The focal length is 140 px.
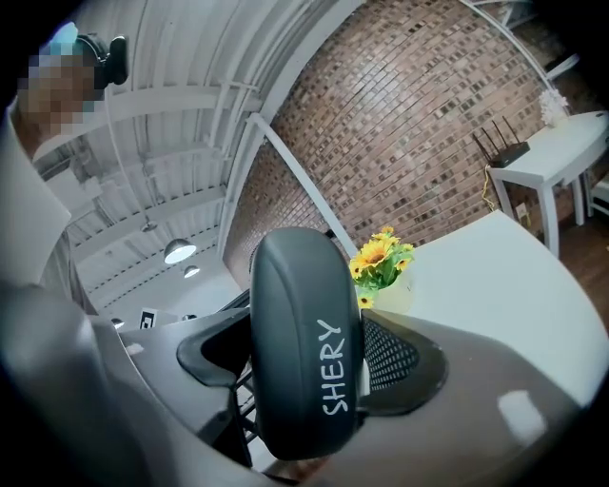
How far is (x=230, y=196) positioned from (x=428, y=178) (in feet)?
9.097

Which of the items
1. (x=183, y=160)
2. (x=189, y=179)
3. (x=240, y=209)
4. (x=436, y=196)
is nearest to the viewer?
(x=436, y=196)

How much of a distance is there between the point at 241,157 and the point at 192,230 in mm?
2710

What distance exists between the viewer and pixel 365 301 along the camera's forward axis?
25.2cm

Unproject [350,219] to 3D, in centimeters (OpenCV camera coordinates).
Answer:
(40.6, -16.9, 128.7)

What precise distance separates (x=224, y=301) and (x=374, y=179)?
5.554 m

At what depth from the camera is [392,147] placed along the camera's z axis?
0.834 metres

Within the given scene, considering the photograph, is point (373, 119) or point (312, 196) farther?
point (312, 196)

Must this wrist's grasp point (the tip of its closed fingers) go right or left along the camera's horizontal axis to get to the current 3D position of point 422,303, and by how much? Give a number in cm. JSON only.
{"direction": "right", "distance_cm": 27.7}

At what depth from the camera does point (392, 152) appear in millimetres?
848

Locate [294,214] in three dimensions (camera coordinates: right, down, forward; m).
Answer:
(-0.147, -0.281, 1.722)

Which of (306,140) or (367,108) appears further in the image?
(306,140)

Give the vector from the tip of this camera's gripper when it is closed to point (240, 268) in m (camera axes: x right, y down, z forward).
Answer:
(-1.950, 0.868, 3.860)

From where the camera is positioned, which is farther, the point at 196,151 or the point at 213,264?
the point at 213,264

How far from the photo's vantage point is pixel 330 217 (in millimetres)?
1257

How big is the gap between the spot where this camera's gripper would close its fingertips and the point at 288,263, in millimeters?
54

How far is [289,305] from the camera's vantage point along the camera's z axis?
0.063m

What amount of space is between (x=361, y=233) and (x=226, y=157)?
74.85 inches

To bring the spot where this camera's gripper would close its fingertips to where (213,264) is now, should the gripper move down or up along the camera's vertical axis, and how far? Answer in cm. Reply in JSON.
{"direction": "down", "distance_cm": 94.3}

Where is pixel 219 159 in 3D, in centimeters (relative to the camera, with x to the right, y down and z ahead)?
(-116.5, -104.6, 160.7)

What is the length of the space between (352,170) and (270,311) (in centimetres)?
124.5

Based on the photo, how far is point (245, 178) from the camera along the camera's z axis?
2.026 metres

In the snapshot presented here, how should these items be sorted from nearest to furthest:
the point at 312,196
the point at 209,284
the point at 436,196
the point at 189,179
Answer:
1. the point at 436,196
2. the point at 312,196
3. the point at 189,179
4. the point at 209,284

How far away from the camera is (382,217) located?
1.100 m

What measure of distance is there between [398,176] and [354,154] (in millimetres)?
380

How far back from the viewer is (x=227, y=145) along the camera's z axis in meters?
1.454

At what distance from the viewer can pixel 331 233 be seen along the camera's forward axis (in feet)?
4.808
